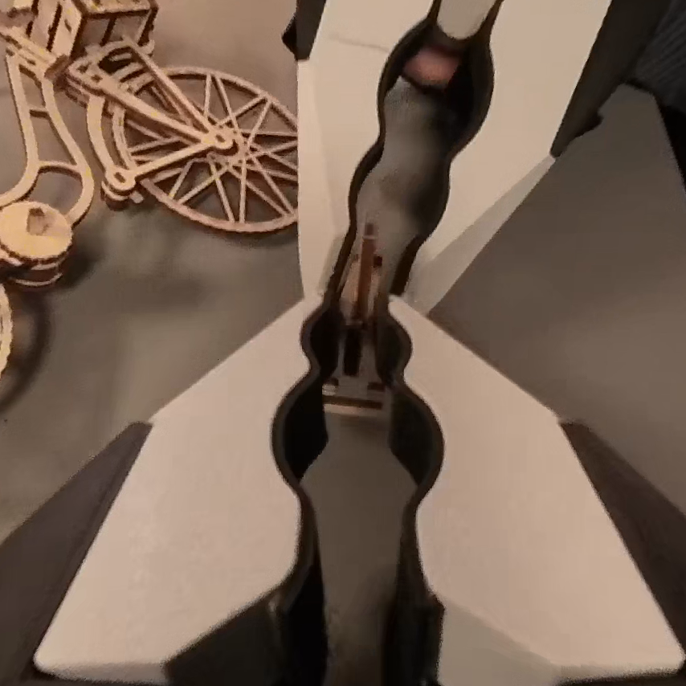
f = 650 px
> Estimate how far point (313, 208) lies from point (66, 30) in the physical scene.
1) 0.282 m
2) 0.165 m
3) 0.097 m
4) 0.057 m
3) 0.097 m
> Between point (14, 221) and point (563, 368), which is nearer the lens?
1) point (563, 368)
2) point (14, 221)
2) point (14, 221)
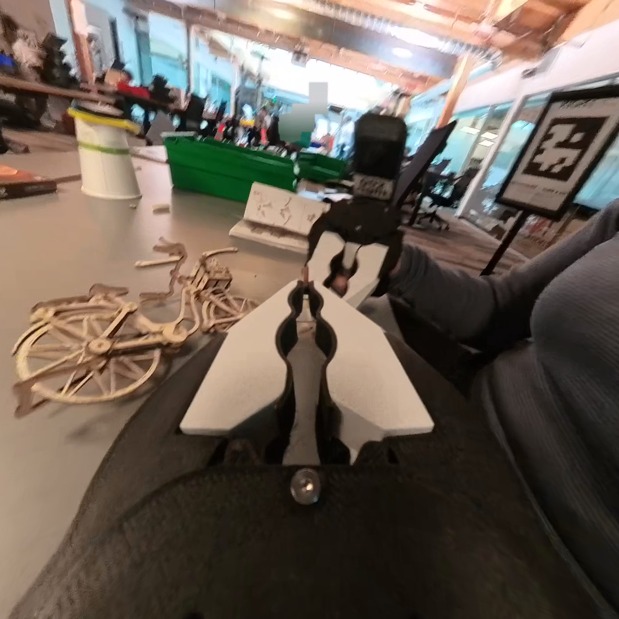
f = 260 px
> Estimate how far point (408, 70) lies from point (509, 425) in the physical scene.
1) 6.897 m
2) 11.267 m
1) 6.897 m
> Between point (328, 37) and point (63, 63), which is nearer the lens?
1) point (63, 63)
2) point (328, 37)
1) point (63, 63)
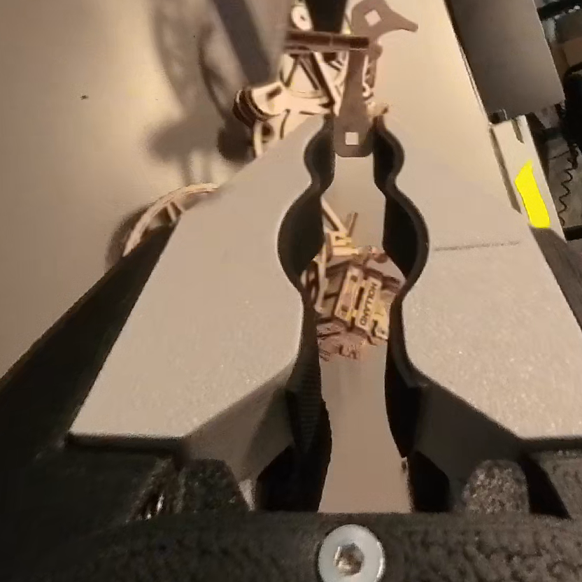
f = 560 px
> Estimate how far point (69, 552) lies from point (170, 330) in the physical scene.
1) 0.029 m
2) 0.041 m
1) 0.029 m
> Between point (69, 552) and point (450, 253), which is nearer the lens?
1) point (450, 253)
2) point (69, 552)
2) point (69, 552)
